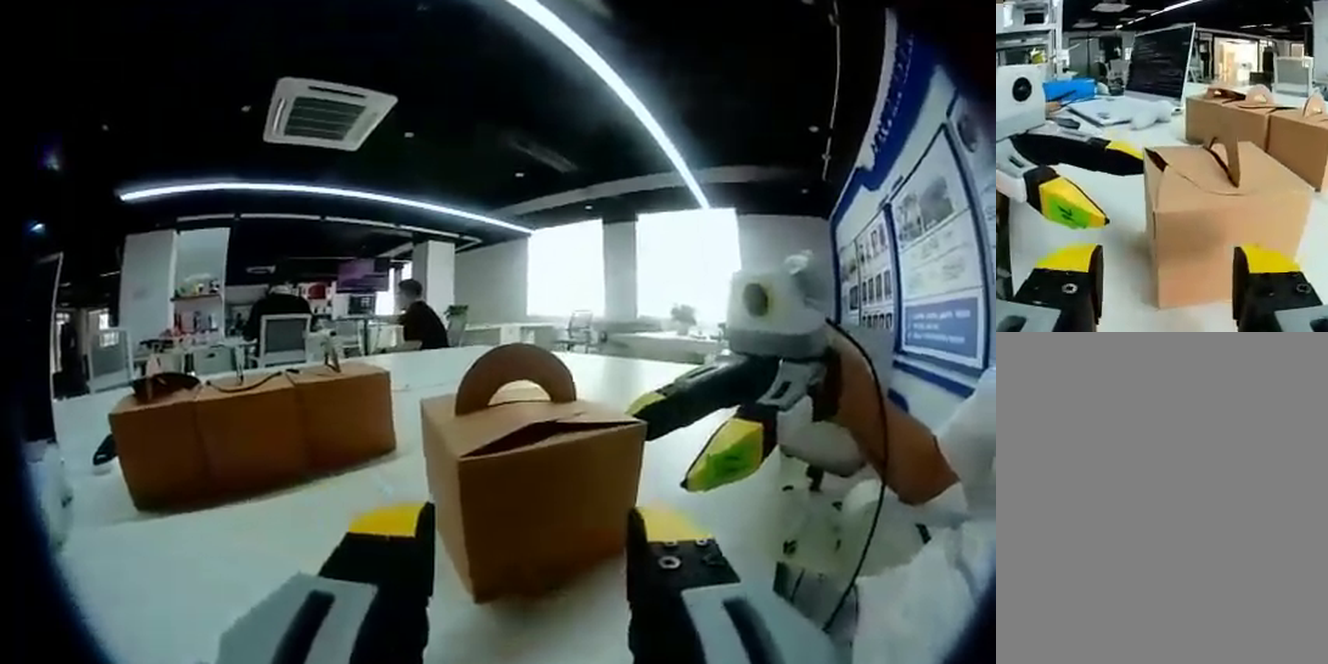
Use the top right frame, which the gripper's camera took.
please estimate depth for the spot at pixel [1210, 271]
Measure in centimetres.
~14.5cm
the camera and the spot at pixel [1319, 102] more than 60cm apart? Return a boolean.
false
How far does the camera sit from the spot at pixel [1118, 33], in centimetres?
~551.2cm
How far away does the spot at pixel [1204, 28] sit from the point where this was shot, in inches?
~197.9in
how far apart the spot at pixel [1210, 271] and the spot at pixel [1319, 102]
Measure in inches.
~11.7in
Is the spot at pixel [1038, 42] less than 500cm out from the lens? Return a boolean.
true
